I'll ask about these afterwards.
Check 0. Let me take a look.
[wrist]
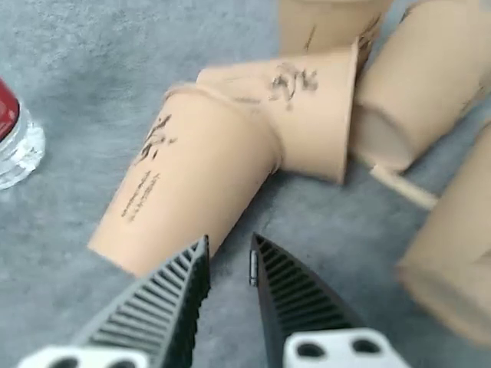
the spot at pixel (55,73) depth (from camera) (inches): 10.6
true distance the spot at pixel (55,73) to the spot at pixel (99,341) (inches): 9.9
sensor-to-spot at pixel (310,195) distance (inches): 7.7
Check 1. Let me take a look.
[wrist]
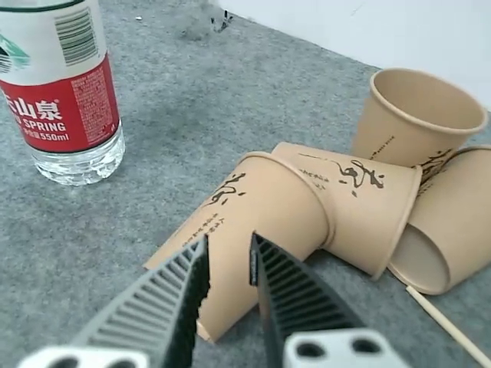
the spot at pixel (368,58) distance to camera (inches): 18.3
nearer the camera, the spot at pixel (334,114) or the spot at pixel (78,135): spot at pixel (78,135)
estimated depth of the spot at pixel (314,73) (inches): 14.0
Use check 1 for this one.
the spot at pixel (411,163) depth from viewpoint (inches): 8.3
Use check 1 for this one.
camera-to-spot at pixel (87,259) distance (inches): 7.7
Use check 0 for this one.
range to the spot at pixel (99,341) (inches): 3.1
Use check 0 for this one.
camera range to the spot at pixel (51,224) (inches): 7.8
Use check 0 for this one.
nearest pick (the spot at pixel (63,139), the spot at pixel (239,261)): spot at pixel (239,261)
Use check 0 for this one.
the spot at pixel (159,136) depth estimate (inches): 6.1
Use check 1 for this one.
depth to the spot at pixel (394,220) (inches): 7.1
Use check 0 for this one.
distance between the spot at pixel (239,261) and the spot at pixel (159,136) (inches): 2.9
